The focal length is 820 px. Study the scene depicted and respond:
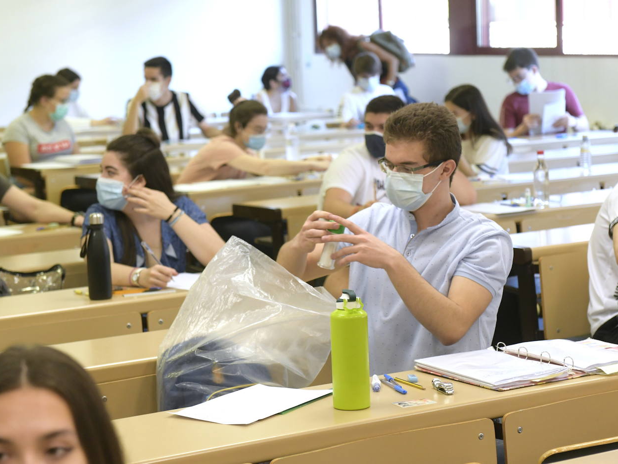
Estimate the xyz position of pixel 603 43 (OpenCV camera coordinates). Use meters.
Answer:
(2.58, -1.65, 7.19)

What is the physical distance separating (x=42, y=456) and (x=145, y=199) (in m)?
1.92

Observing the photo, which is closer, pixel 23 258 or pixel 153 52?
pixel 23 258

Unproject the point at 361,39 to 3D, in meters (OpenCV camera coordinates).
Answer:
(0.58, -2.12, 9.06)

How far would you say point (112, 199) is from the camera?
2727mm

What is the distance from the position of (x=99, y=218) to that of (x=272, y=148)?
3.70 m

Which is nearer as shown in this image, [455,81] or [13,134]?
[13,134]

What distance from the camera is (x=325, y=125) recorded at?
8079 millimetres

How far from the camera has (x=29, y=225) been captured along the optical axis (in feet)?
12.2

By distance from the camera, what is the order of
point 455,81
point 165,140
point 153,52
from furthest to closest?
point 153,52 > point 455,81 > point 165,140

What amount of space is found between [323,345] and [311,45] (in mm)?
10750

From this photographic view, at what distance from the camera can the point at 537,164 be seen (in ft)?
13.2

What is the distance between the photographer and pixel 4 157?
6.10 metres

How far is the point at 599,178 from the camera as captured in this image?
4.52 metres

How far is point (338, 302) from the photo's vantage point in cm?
147

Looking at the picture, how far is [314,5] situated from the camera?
1202 cm

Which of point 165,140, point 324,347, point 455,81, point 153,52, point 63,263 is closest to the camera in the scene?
point 324,347

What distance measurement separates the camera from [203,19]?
1180 cm

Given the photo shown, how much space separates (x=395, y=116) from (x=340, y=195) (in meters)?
1.58

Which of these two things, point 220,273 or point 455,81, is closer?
point 220,273

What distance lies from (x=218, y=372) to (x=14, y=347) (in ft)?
2.71

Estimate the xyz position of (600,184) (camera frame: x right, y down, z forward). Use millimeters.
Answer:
(1609, -265, 4533)

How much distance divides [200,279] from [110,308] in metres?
0.56
